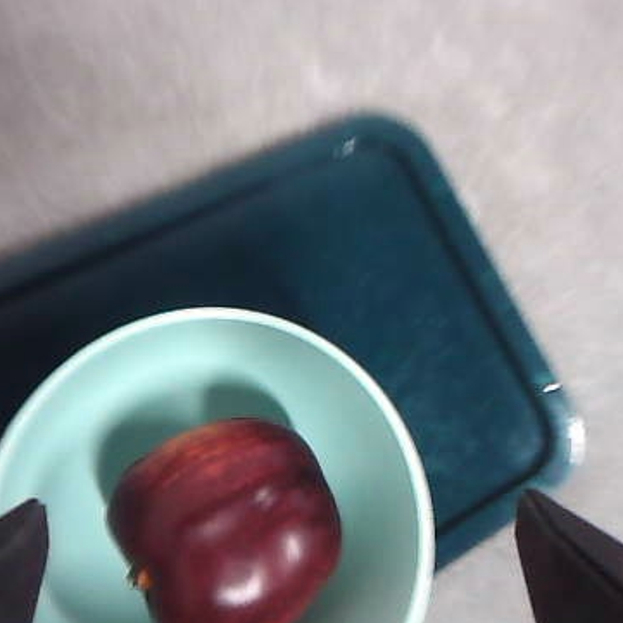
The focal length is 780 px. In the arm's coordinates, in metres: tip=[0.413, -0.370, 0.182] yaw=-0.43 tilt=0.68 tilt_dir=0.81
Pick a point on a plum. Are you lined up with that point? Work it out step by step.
Plum: pixel (225, 537)
Spot straight below the gripper: (201, 532)
Gap right in the picture ≈ 0.007 m
Gap up in the picture ≈ 0.000 m
Picture right, in the arm's axes = (cos(yaw), sin(yaw)) = (cos(-0.43), sin(-0.43)) = (0.909, -0.417)
Picture up, in the arm's axes = (-sin(yaw), cos(yaw)) = (0.417, 0.909)
Move = gap right × picture right + gap up × picture up = 0.007 × (0.909, -0.417) + 0.000 × (0.417, 0.909) = (0.006, -0.003) m
New position = tip + move = (0.413, -0.370) + (0.006, -0.003) = (0.419, -0.373) m
Length of the move = √(0.006² + (-0.003)²) = 0.007 m
Lined up (within 0.02 m)? 0.007 < 0.02, so yes
